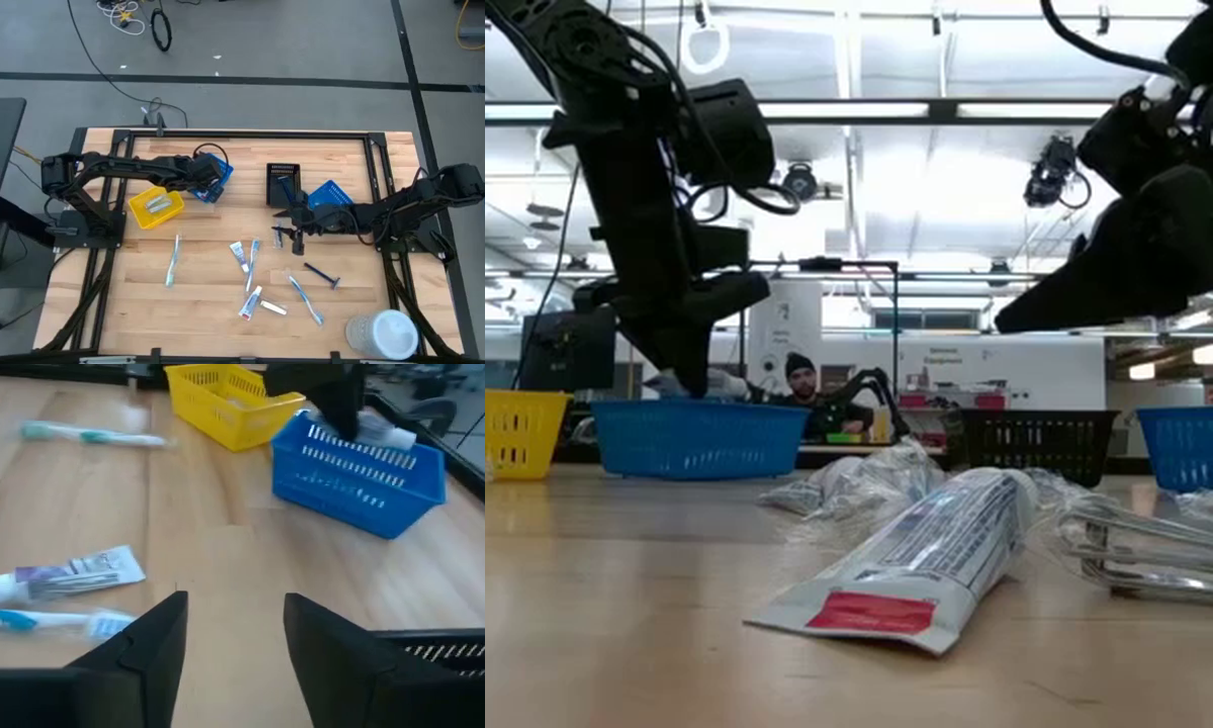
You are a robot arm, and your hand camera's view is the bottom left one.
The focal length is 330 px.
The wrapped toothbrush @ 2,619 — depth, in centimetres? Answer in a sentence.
The camera sees the wrapped toothbrush @ 2,619 at a depth of 18.0 centimetres.
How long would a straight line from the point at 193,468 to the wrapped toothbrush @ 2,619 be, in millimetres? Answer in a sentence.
As the crow flies, the point at 193,468 to the wrapped toothbrush @ 2,619 is 230 millimetres.
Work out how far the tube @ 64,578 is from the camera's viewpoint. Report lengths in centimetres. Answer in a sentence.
The camera is separated from the tube @ 64,578 by 19.9 centimetres.
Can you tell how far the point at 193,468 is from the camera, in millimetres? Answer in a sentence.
The depth of the point at 193,468 is 350 millimetres.
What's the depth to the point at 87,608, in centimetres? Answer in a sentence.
The camera sees the point at 87,608 at a depth of 20.6 centimetres.
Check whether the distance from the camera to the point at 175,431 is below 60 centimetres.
yes
